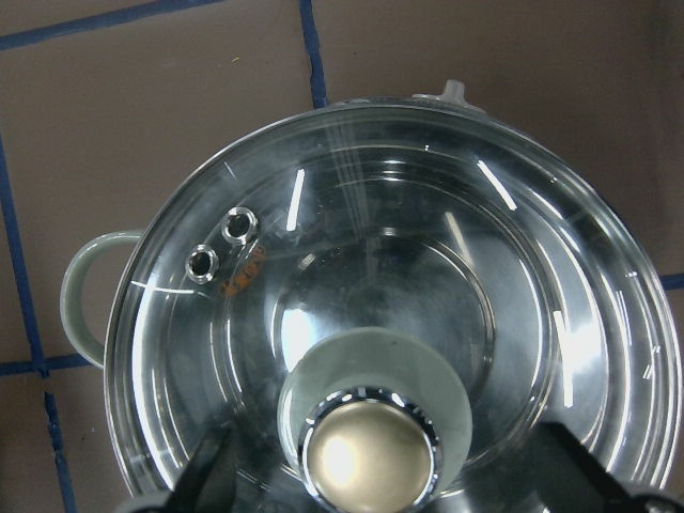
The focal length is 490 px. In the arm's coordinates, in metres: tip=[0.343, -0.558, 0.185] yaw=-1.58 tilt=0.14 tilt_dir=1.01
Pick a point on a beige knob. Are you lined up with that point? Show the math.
Beige knob: at (369, 462)
Where the gripper would land: (381, 438)
Offset right in the image ≈ -0.003 m
Offset up in the image ≈ -0.003 m
Image right, in the arm's axes = (cos(yaw), sin(yaw)) = (cos(-1.58), sin(-1.58)) = (-0.009, -1.000)
Image up, in the arm's axes = (-sin(yaw), cos(yaw)) = (1.000, -0.009)
Move = offset right × image right + offset up × image up = -0.003 × (-0.009, -1.000) + (-0.003) × (1.000, -0.009) = (-0.003, 0.003) m
Goal = tip + move = (0.343, -0.558) + (-0.003, 0.003) = (0.340, -0.555) m
Distance to move = √((-0.003)² + 0.003²) = 0.004 m
Lined up (within 0.02 m)? 0.004 < 0.02, so yes
